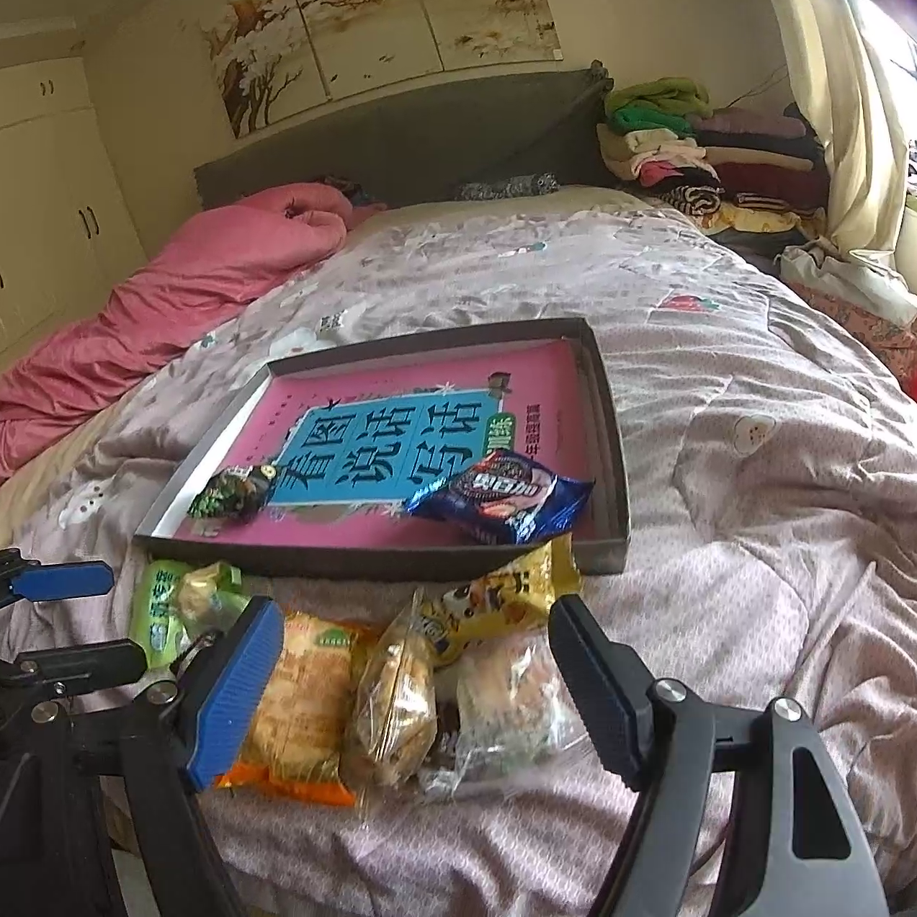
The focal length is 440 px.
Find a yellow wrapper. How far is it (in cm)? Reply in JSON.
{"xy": [513, 599], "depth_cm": 15.5}
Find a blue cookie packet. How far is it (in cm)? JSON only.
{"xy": [508, 498], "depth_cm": 20.4}
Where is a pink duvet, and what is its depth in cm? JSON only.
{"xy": [228, 255], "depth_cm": 73.1}
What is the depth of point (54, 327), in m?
1.690
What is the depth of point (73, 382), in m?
0.609
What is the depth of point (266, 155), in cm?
174.3
